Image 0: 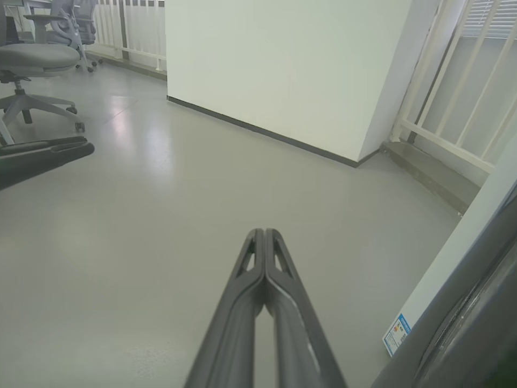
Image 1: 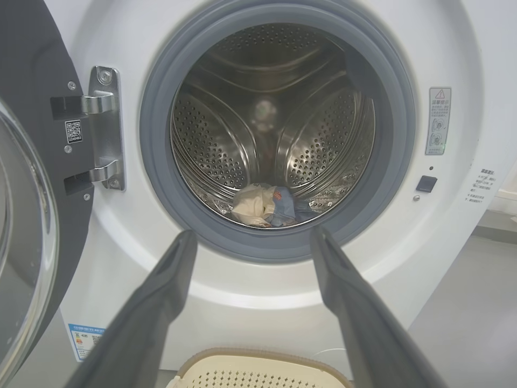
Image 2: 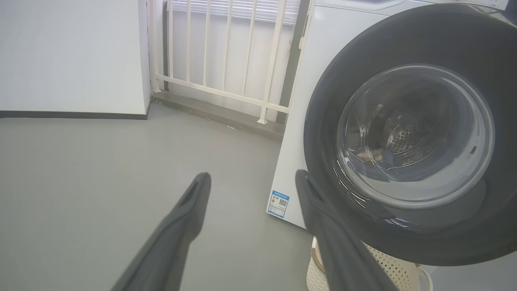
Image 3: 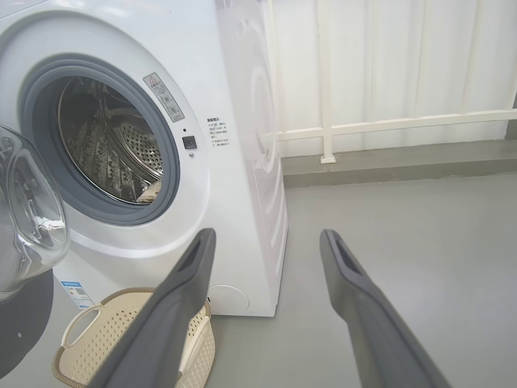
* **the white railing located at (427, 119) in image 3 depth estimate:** 1.25 m
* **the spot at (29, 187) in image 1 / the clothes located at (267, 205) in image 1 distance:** 0.39 m
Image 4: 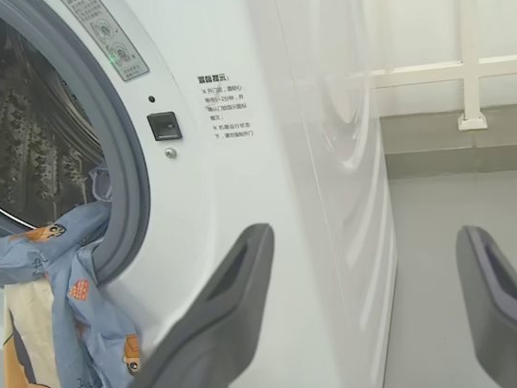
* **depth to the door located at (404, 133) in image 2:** 0.53 m
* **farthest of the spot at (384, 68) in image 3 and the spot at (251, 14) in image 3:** the spot at (384, 68) in image 3
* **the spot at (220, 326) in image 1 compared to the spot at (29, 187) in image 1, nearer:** the spot at (29, 187) in image 1
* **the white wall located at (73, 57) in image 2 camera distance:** 1.13 m
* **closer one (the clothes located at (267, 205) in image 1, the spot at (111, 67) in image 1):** the spot at (111, 67) in image 1
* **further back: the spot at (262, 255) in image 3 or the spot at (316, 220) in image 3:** the spot at (316, 220) in image 3
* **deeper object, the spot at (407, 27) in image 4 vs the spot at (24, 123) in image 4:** the spot at (407, 27) in image 4
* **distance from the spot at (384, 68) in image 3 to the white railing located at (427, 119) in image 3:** 0.31 m
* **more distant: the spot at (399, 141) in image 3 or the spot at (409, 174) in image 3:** the spot at (399, 141) in image 3
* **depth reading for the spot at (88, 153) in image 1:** 0.27 m
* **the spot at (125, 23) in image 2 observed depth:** 1.16 m
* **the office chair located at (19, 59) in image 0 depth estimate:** 1.33 m
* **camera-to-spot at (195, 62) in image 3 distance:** 0.41 m
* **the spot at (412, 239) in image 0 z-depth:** 1.13 m
